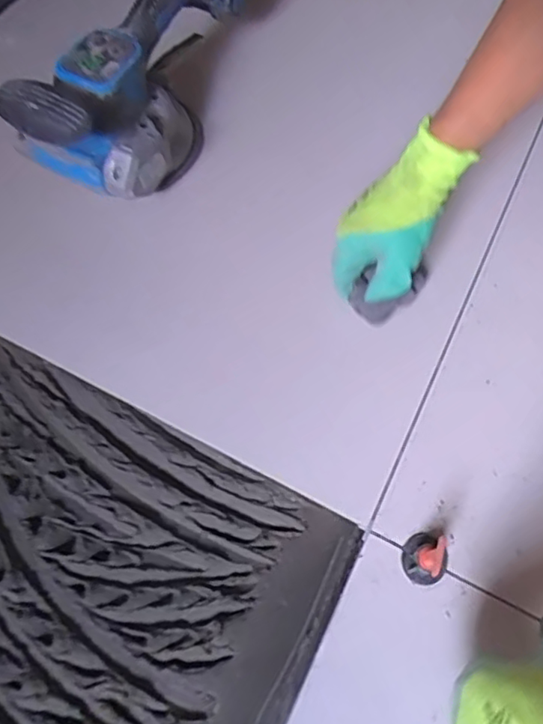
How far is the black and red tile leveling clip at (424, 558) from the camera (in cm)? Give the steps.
Edge pixels: (425, 530), (425, 586)
Physical span: about 4.1 cm
Span in the image = 586 - 530 = 56 px
Focal length: about 580 px
Distance = focal length * physical span / span in the image = 580 * 4.1 / 56 = 42.5 cm
